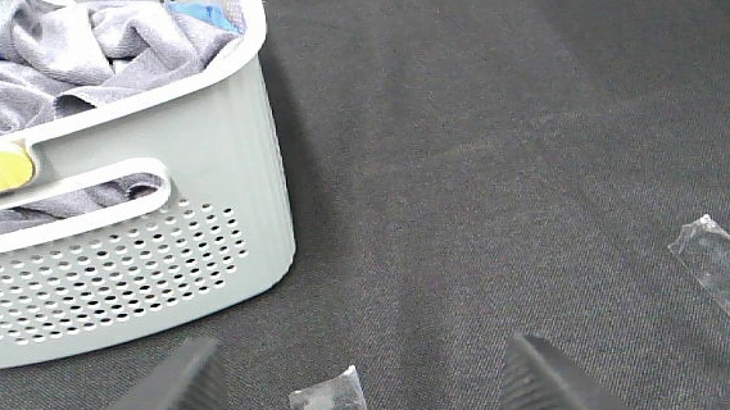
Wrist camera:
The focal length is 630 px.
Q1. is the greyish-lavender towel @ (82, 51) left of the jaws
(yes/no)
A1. Yes

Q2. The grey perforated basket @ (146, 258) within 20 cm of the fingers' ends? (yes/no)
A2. No

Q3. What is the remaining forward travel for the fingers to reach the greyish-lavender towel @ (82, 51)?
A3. 39.4 cm ahead.

